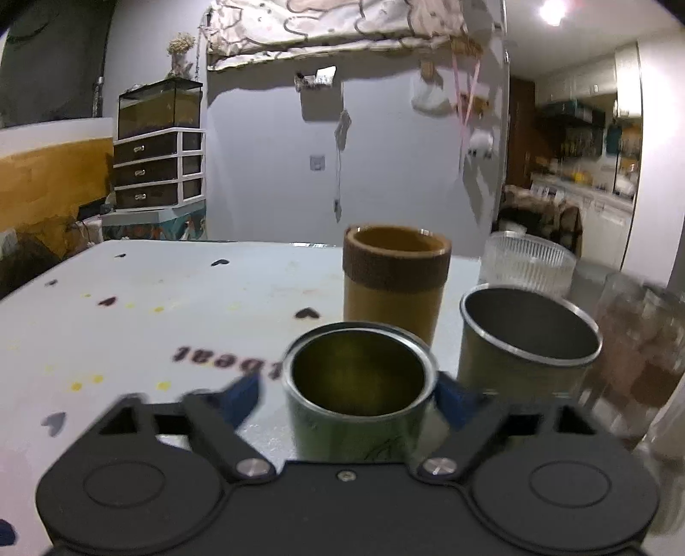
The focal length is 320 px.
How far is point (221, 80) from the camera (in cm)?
92.5
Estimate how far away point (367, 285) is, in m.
0.191
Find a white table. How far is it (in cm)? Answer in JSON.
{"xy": [171, 308], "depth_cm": 34.1}
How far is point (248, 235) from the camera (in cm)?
118.5
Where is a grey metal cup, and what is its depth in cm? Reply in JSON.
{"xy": [526, 342], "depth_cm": 17.0}
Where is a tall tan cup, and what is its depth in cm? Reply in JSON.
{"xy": [395, 278], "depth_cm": 18.3}
